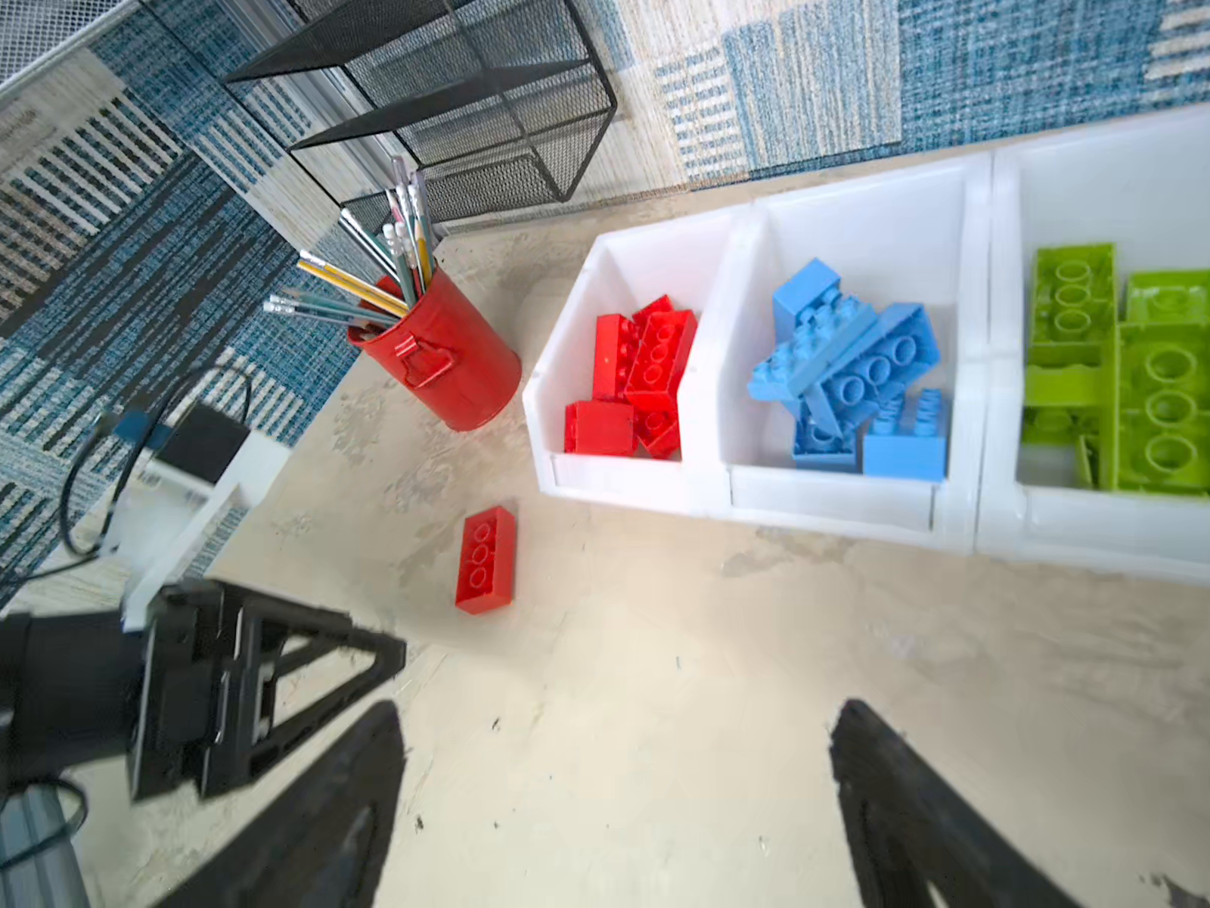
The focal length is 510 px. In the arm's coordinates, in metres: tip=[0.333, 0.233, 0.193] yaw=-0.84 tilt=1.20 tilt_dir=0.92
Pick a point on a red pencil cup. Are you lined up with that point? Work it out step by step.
Red pencil cup: at (442, 351)
Going straight down, the gripper lands at: (797, 827)
Offset right in the picture ≈ -0.191 m
Offset up in the picture ≈ 0.292 m
Picture right, in the arm's axes = (cos(yaw), sin(yaw)) = (cos(-0.84), sin(-0.84)) = (0.667, -0.745)
Picture up, in the arm's axes = (-sin(yaw), cos(yaw)) = (0.745, 0.667)
Move = offset right * picture right + offset up * picture up = -0.191 * (0.667, -0.745) + 0.292 * (0.745, 0.667) = (0.090, 0.337) m
Goal = tip + move = (0.333, 0.233) + (0.090, 0.337) = (0.423, 0.570) m
Length of the move = sqrt(0.090^2 + 0.337^2) = 0.349 m
Lined up (within 0.02 m)? 0.349 >= 0.02, so no
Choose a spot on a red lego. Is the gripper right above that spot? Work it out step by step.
Red lego: at (488, 540)
Going straight down, the gripper lands at: (797, 827)
Offset right in the picture ≈ -0.172 m
Offset up in the picture ≈ 0.161 m
Picture right, in the arm's axes = (cos(yaw), sin(yaw)) = (cos(-0.84), sin(-0.84)) = (0.667, -0.745)
Picture up, in the arm's axes = (-sin(yaw), cos(yaw)) = (0.745, 0.667)
Move = offset right * picture right + offset up * picture up = -0.172 * (0.667, -0.745) + 0.161 * (0.745, 0.667) = (0.005, 0.236) m
Goal = tip + move = (0.333, 0.233) + (0.005, 0.236) = (0.338, 0.469) m
Length of the move = sqrt(0.005^2 + 0.236^2) = 0.236 m
Lined up (within 0.02 m)? 0.236 >= 0.02, so no
